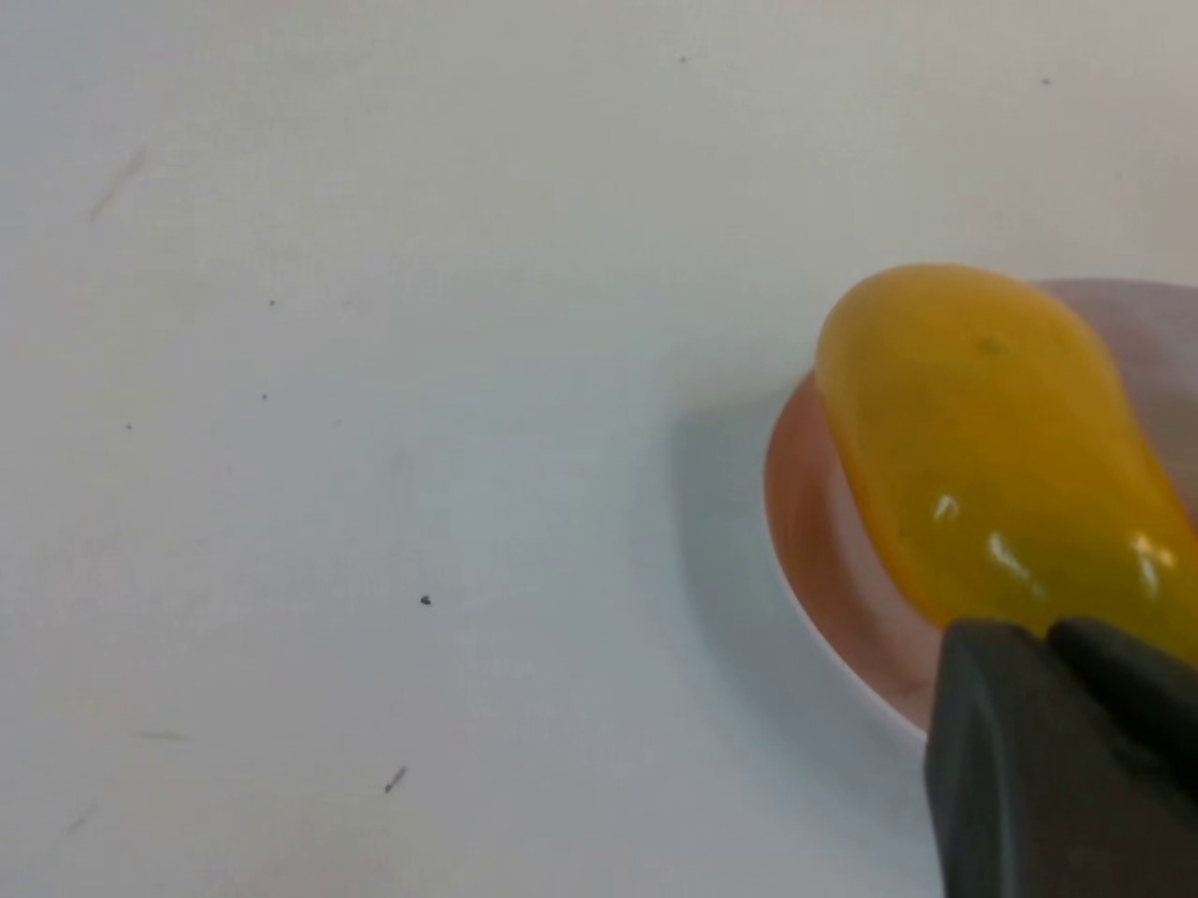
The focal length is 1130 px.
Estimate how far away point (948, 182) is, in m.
0.420
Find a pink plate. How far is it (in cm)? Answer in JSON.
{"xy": [824, 564], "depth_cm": 27.9}
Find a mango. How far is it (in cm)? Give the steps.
Location: (994, 449)
Opposite edges: (877, 547), (1134, 422)
Size in the image = sqrt((1134 - 877)^2 + (547 - 422)^2) = 286 px
True size: about 5.6 cm
Distance from the camera = focal length * true size / size in the image = 1130 * 5.6 / 286 = 22.1 cm
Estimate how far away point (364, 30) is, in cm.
55.5
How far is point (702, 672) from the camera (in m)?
0.262
